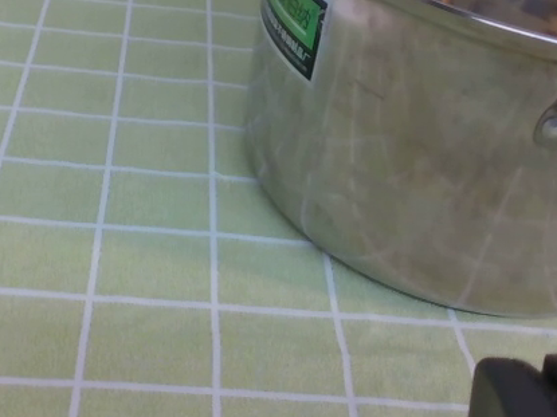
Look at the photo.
In this image, which is closer: the point at column 89, row 400 or the point at column 248, row 117?
a) the point at column 248, row 117
b) the point at column 89, row 400
-> b) the point at column 89, row 400
In this image, which is closer: the point at column 336, row 392 or the point at column 282, row 252?
a) the point at column 282, row 252
b) the point at column 336, row 392
-> b) the point at column 336, row 392
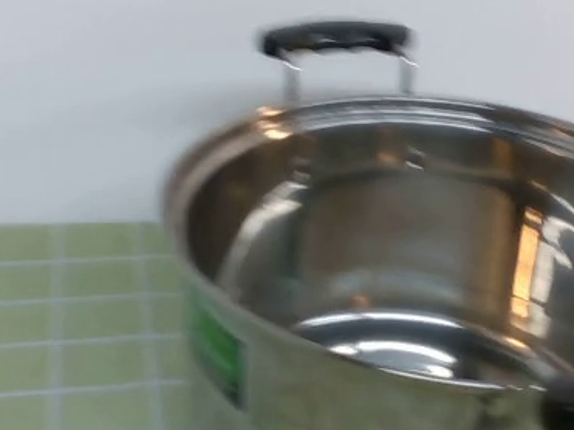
In this image, which is closer: the point at column 567, row 150 or the point at column 203, row 87?
a) the point at column 203, row 87
b) the point at column 567, row 150
-> b) the point at column 567, row 150
In this image, which is closer: the point at column 149, row 37 or the point at column 522, row 365?
a) the point at column 522, row 365
b) the point at column 149, row 37
-> a) the point at column 522, row 365
